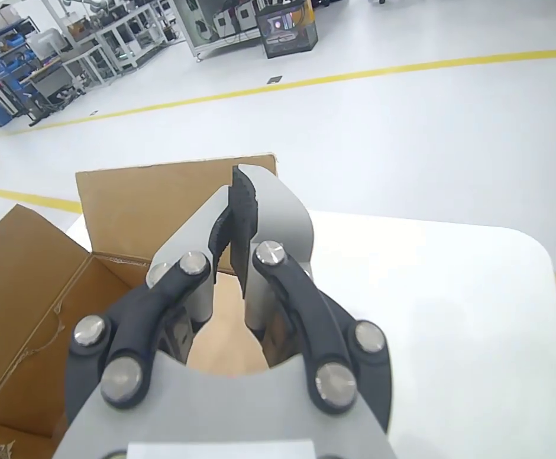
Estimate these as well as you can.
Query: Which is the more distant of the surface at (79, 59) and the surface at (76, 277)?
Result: surface at (79, 59)
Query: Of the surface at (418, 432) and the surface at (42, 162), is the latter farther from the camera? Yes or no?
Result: Yes.
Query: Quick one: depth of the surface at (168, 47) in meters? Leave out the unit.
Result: 4.357
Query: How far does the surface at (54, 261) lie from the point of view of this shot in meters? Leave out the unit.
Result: 0.342
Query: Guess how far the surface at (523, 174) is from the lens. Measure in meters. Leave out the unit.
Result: 1.161
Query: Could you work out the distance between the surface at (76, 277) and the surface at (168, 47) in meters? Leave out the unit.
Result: 5.402
